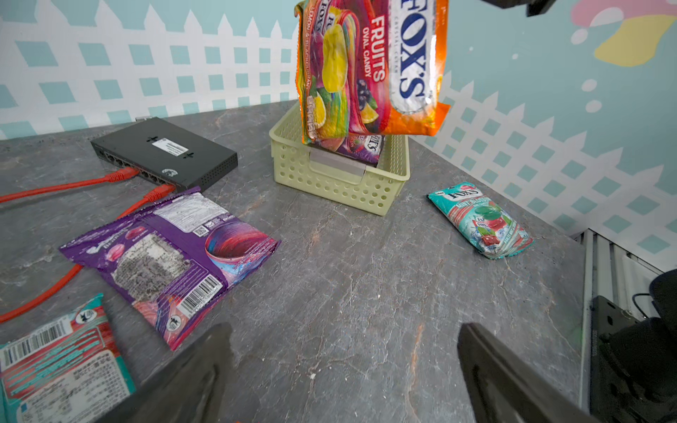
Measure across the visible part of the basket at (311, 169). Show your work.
Actual size ≈ 19.8 cm
Edge pixels: (271, 139), (408, 180)
Apparent size = √((408 − 271)² + (180 − 139)²) = 143 px
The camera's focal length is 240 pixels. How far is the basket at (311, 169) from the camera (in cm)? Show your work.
Depth = focal length × actual size / apparent size = 240 × 19.8 / 143 = 33.2 cm
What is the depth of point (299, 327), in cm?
24.5
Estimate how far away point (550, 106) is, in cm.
48.4
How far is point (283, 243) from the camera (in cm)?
31.3
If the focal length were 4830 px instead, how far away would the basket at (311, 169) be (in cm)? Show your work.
Depth = focal length × actual size / apparent size = 4830 × 19.8 / 143 = 668.8 cm
